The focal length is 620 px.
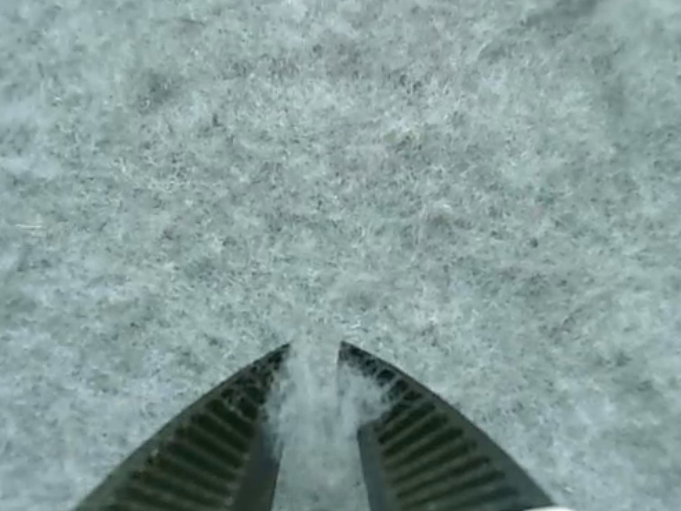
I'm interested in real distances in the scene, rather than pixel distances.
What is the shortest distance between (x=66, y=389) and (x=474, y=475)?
89 millimetres

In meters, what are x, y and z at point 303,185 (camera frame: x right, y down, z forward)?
(-0.008, -0.016, 0.140)

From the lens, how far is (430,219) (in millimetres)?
138

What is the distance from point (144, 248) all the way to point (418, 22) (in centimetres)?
8.0

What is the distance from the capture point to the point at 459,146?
140 millimetres

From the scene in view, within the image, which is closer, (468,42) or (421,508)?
(421,508)

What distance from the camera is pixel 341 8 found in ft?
0.474

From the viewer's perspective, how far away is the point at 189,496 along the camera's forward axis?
83 mm

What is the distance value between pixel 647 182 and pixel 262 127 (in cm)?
8.6

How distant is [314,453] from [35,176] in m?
0.088

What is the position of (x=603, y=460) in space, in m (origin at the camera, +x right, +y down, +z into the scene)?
(0.055, 0.043, 0.131)

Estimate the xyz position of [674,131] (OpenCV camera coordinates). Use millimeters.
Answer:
(74, -27, 140)

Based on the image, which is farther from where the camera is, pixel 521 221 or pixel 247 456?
pixel 521 221

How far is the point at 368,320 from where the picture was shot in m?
0.136

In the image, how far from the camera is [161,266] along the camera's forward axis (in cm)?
13.8

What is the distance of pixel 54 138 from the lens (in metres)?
0.142

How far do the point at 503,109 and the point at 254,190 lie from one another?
0.193 feet

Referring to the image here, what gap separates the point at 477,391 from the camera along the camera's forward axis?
5.25 inches

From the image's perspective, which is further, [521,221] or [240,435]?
[521,221]

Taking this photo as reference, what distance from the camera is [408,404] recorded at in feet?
0.377

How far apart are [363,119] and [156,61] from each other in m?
0.049
